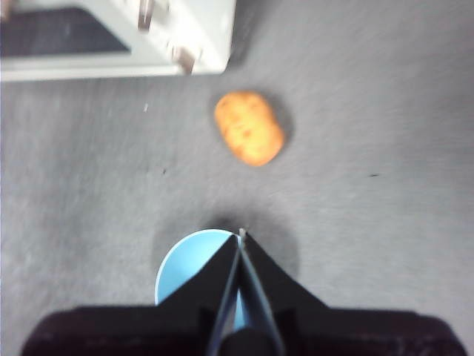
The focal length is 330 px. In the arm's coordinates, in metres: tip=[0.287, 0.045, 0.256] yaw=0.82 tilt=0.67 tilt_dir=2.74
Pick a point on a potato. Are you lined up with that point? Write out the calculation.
Potato: pixel (250, 127)
Going straight down, the gripper lands at: (297, 256)
Gap right in the image ≈ -0.039 m
Gap up in the image ≈ 0.128 m
Image right, in the arm's axes = (cos(yaw), sin(yaw)) = (cos(0.82), sin(0.82)) = (0.682, 0.731)
Image up, in the arm's axes = (-sin(yaw), cos(yaw)) = (-0.731, 0.682)
Move = gap right · image right + gap up · image up = -0.039 · (0.682, 0.731) + 0.128 · (-0.731, 0.682) = (-0.120, 0.059) m
Goal = tip + move = (0.287, 0.045) + (-0.120, 0.059) = (0.167, 0.104) m
Distance to move = √((-0.120)² + 0.059²) = 0.134 m
Lined up (within 0.02 m)? 0.134 ≥ 0.02, so no
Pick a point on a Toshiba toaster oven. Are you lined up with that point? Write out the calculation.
Toshiba toaster oven: pixel (147, 45)
Going straight down, the gripper lands at: (297, 256)
Gap right in the image ≈ -0.146 m
Gap up in the image ≈ 0.218 m
Image right, in the arm's axes = (cos(yaw), sin(yaw)) = (cos(0.82), sin(0.82)) = (0.682, 0.731)
Image up, in the arm's axes = (-sin(yaw), cos(yaw)) = (-0.731, 0.682)
Move = gap right · image right + gap up · image up = -0.146 · (0.682, 0.731) + 0.218 · (-0.731, 0.682) = (-0.259, 0.042) m
Goal = tip + move = (0.287, 0.045) + (-0.259, 0.042) = (0.028, 0.087) m
Distance to move = √((-0.259)² + 0.042²) = 0.262 m
Lined up (within 0.02 m)? 0.262 ≥ 0.02, so no
